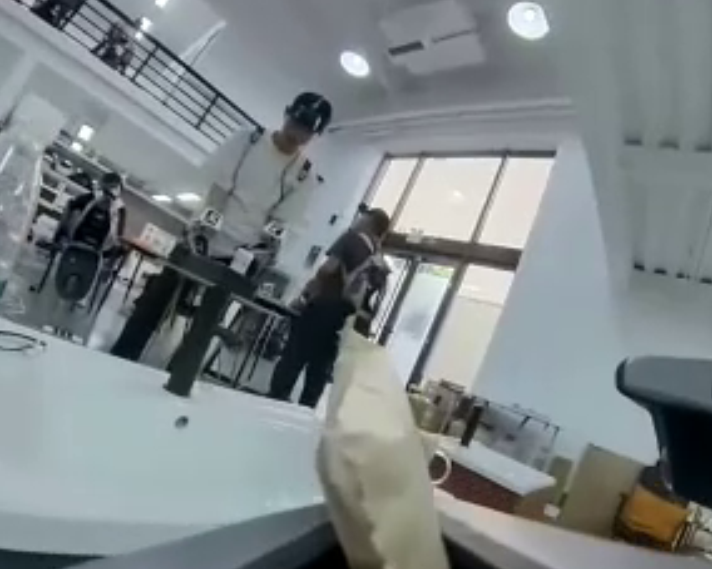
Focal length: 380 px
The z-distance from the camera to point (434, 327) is 493 centimeters.
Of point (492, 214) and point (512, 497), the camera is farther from point (492, 214).
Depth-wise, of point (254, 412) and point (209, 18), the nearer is point (254, 412).
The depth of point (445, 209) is 573 centimeters.
